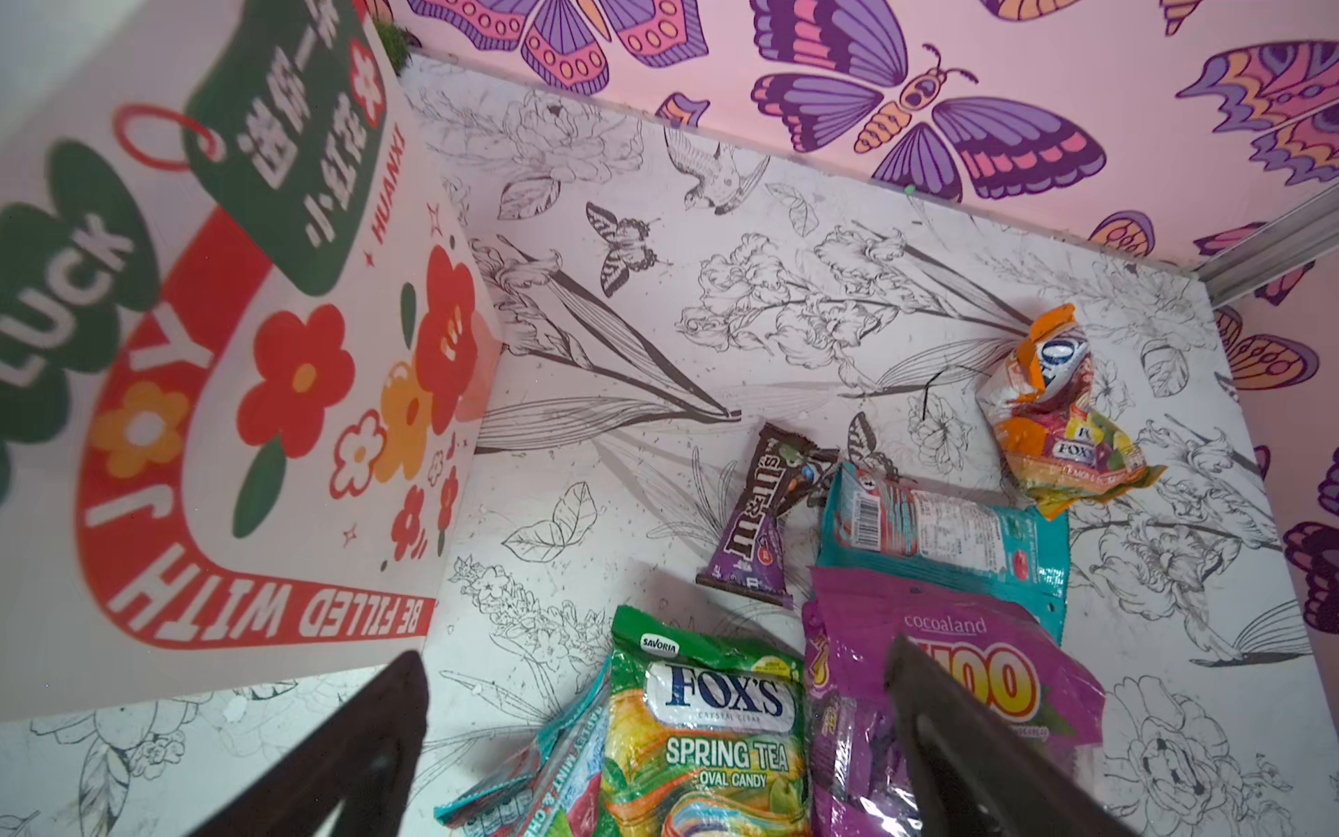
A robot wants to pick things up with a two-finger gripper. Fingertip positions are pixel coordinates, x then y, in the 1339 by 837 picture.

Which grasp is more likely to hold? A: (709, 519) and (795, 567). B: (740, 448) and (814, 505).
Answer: B

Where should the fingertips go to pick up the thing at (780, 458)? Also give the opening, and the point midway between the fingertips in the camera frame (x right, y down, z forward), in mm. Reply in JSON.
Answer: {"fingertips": [[725, 493], [794, 534]], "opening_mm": 55, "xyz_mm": [72, 68, 334]}

